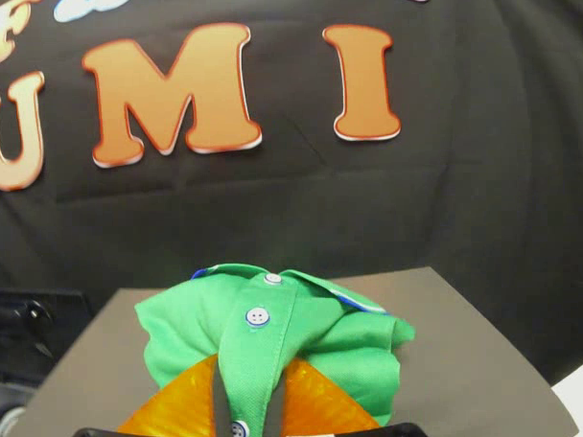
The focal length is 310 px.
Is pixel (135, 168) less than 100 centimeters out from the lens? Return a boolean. True
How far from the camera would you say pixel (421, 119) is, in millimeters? Approximately 694 millimeters.
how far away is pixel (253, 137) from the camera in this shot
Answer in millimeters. Approximately 649 millimeters.
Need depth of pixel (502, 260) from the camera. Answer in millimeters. Approximately 871 millimeters.
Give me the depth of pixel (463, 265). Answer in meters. Approximately 0.844 meters.
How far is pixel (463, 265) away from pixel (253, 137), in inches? Approximately 29.4 inches.
